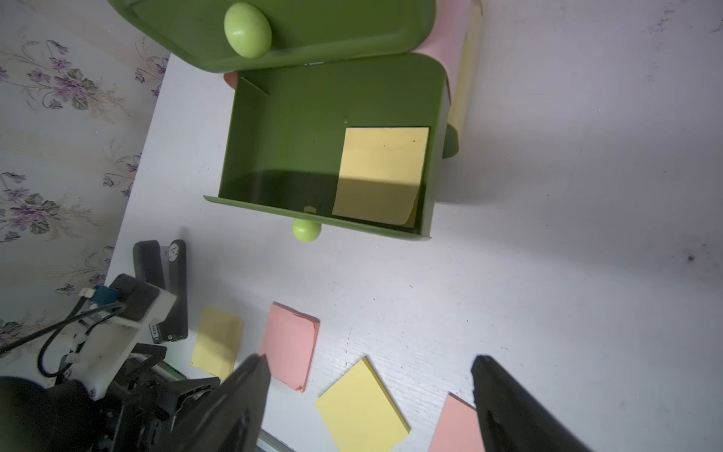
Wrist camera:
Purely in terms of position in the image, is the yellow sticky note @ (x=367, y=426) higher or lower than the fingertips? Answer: The yellow sticky note @ (x=367, y=426) is lower in the image.
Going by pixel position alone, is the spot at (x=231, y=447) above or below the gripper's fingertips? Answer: In the camera image, the spot at (x=231, y=447) is below the gripper's fingertips.
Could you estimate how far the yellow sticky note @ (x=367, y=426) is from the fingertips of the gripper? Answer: Something like 22.0 centimeters.
